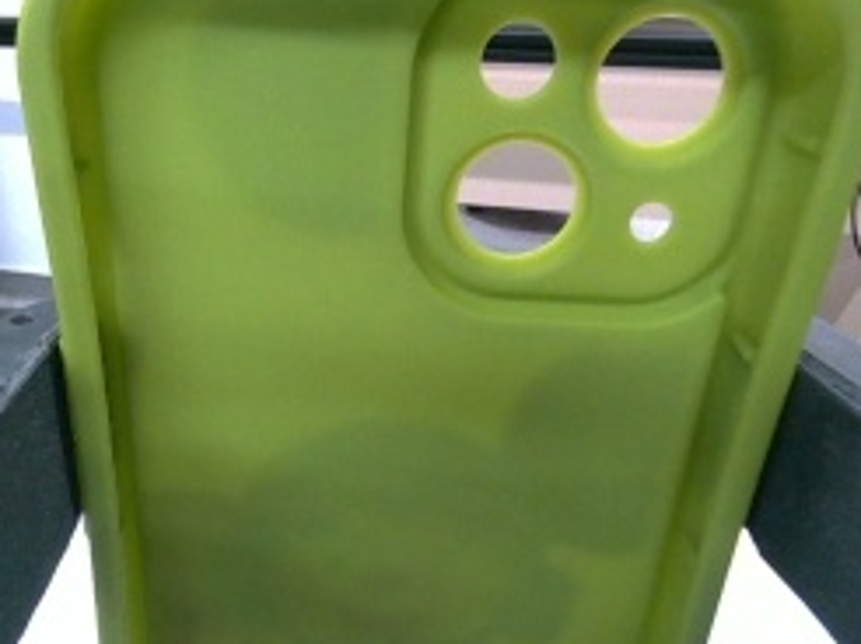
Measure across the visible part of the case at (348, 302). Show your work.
Physical size ≈ 7.1 cm
Edges: (61, 302), (817, 302)
Size in pixels = 817 - 61 = 756 px
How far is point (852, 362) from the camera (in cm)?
7.7
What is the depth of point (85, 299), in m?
0.074
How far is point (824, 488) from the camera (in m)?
0.074
